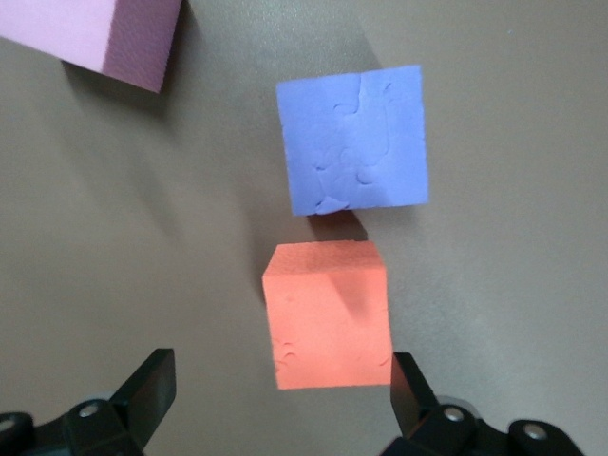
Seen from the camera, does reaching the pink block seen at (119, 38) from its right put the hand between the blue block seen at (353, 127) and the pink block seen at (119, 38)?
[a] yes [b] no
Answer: [a] yes
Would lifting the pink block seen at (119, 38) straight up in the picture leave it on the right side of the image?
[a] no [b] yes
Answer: [a] no
